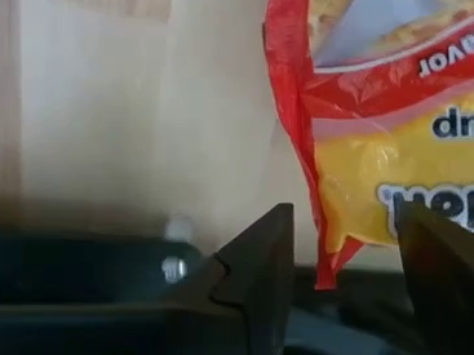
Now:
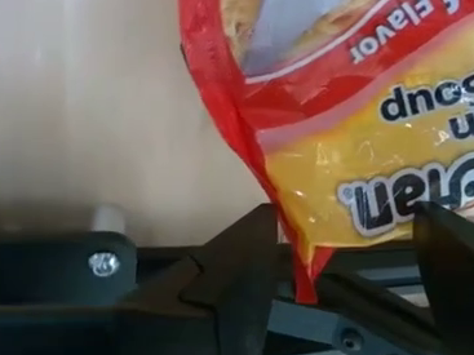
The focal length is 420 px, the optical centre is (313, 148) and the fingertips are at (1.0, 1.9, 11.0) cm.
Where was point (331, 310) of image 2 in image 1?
[373, 333]
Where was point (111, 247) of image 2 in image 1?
[181, 254]
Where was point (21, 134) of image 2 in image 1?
[115, 146]
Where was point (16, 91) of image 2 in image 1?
[116, 108]
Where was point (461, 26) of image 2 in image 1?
out of view
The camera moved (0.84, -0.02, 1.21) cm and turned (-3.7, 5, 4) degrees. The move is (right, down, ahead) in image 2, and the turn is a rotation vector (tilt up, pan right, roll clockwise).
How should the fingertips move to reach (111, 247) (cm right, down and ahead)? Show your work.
Match in image 1: (181, 254)
Lens distortion: small
With the camera's turn undone = (181, 254) rotated by (3.7, -5, -4) degrees = (149, 239)
Parallax in x = 149 − 111 = 38 px
Pixels from centre = 149 − 313 = -164 px
Depth = (focal length × move right − pixels from centre × move ahead) ÷ parallax = (420 × 0.84 − (-164) × 1.21) ÷ 38 = (352.8 − (-198.44)) ÷ 38 = 551.24 ÷ 38 = 14.5 cm
Right of the camera = (x − centre x) × depth ÷ focal length = (111 − 313) × 14.5 ÷ 420 = -7.0 cm
Down from the camera = (y − centre y) × depth ÷ focal length = (247 − 148) × 14.5 ÷ 420 = 3.4 cm
Offset = (right, down, depth) − fingertips = (-7.0, 3.4, 14.5) − (1.0, 1.9, 11.0) = (-8.0, 1.5, 3.5) cm
Would closing now pinch that exact spot? no
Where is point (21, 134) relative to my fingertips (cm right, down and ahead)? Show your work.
Match in image 1: (115, 146)
Lens distortion: small
With the camera's turn undone = (115, 146) rotated by (3.7, -5, -4) degrees = (67, 134)
Parallax in x = 67 − 21 = 46 px
Pixels from centre = 67 − 313 = -246 px
Depth = (focal length × move right − pixels from centre × move ahead) ÷ parallax = (420 × 0.84 − (-246) × 1.21) ÷ 46 = (352.8 − (-297.66)) ÷ 46 = 650.46 ÷ 46 = 14.1 cm
Right of the camera = (x − centre x) × depth ÷ focal length = (21 − 313) × 14.1 ÷ 420 = -9.8 cm
Down from the camera = (y − centre y) × depth ÷ focal length = (134 − 148) × 14.1 ÷ 420 = -0.5 cm
Offset = (right, down, depth) − fingertips = (-9.8, -0.5, 14.1) − (1.0, 1.9, 11.0) = (-10.8, -2.4, 3.1) cm
Would closing now pinch that exact spot? no
